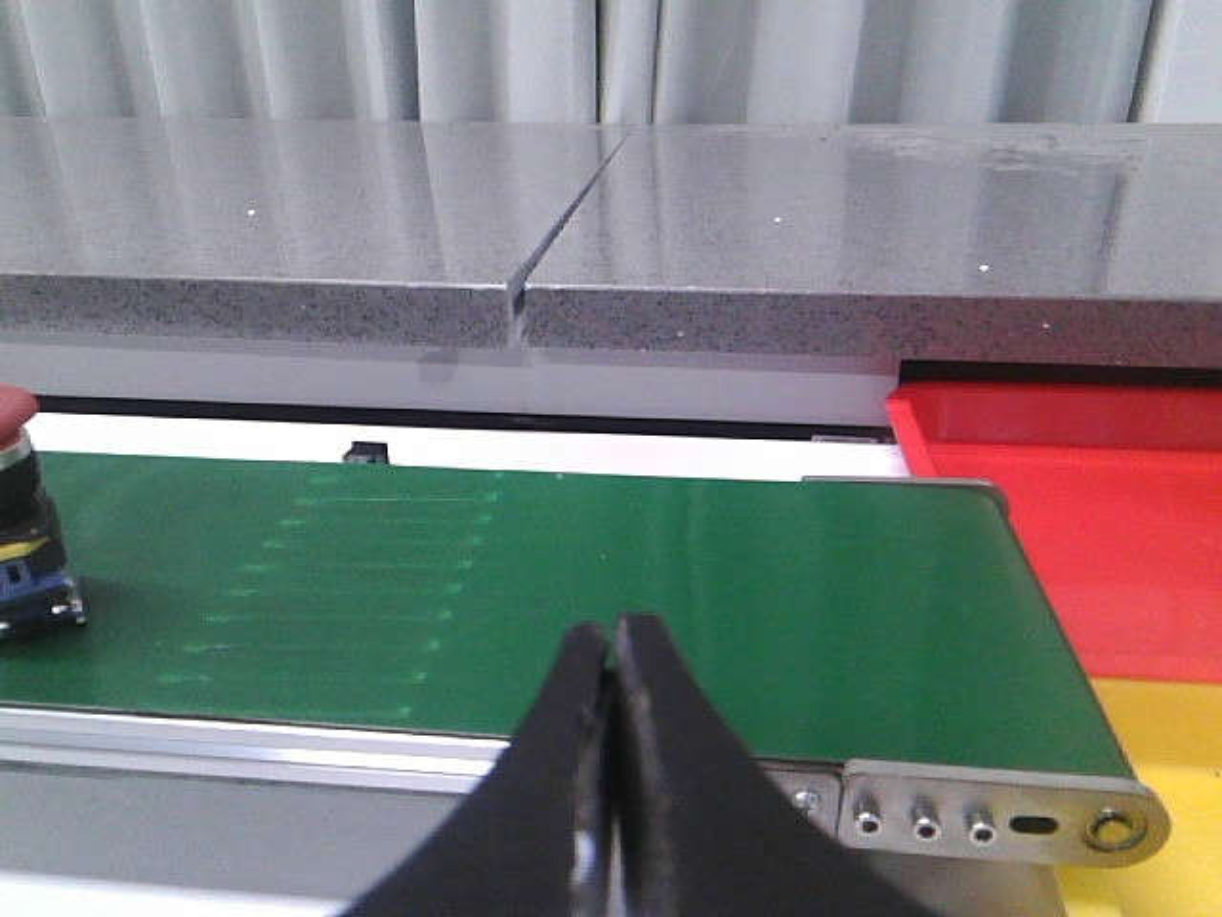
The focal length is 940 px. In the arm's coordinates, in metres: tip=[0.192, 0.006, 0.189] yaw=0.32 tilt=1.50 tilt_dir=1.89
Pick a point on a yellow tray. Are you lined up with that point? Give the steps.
Yellow tray: at (1167, 763)
Going straight down, the gripper lands: below the picture
Error right in the picture ~ 0.185 m
Error up in the picture ~ 0.162 m
Picture right, in the arm's axes = (cos(yaw), sin(yaw)) = (cos(0.32), sin(0.32)) = (0.949, 0.315)
Picture up, in the arm's axes = (-sin(yaw), cos(yaw)) = (-0.315, 0.949)
Move = error right * picture right + error up * picture up = 0.185 * (0.949, 0.315) + 0.162 * (-0.315, 0.949) = (0.125, 0.212) m
Target = tip + move = (0.192, 0.006) + (0.125, 0.212) = (0.317, 0.218) m
Length of the move = sqrt(0.125**2 + 0.212**2) = 0.246 m
Lined up (within 0.02 m)? 0.246 >= 0.02, so no
